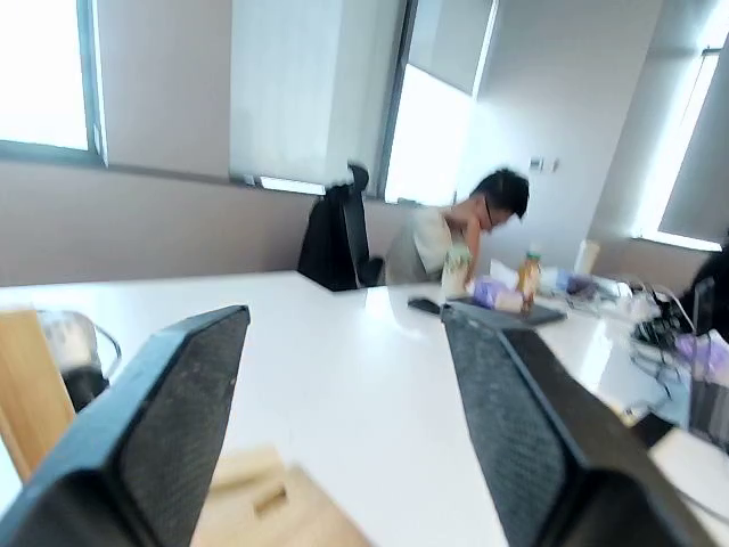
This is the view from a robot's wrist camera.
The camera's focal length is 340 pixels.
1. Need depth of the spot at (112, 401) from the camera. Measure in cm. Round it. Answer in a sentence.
From the lens, the spot at (112, 401) is about 6cm away.
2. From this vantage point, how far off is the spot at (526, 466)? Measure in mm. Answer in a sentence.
Looking through the camera, the spot at (526, 466) is about 62mm away.
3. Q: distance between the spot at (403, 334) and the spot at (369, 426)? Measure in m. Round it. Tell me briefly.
Straight-line distance, the spot at (403, 334) to the spot at (369, 426): 0.30m.
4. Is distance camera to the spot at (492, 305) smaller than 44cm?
no
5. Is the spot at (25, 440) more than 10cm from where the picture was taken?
yes
